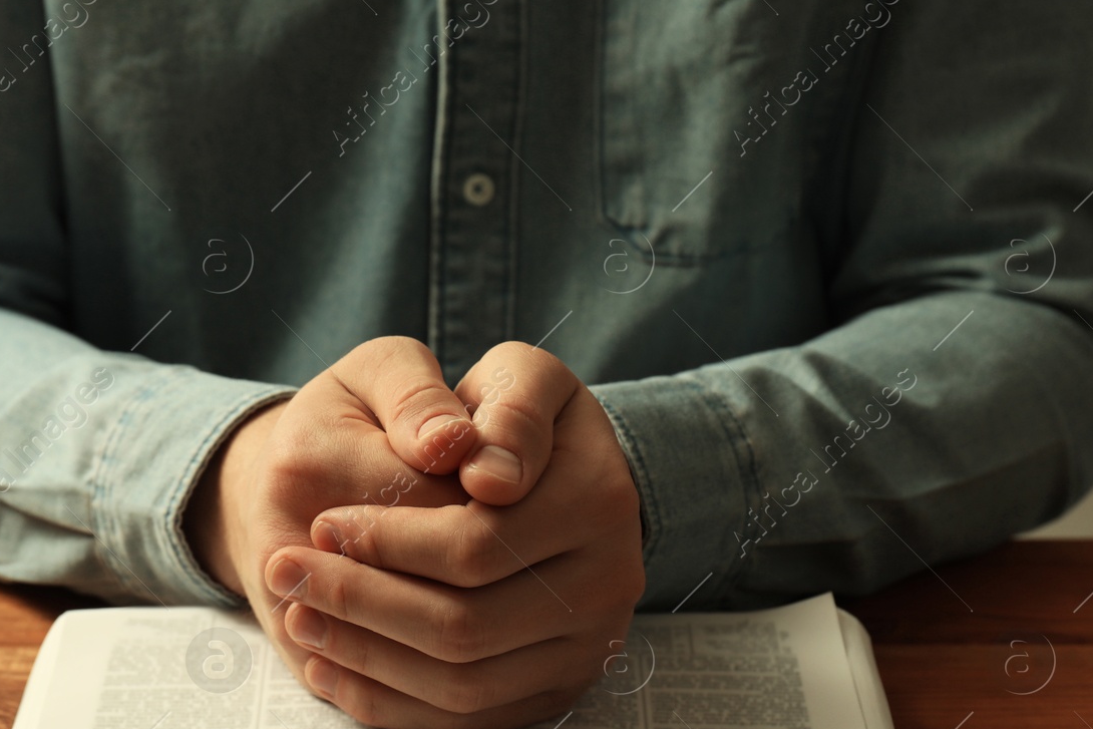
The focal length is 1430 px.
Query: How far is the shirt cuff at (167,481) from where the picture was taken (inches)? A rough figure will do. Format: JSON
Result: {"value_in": 20}
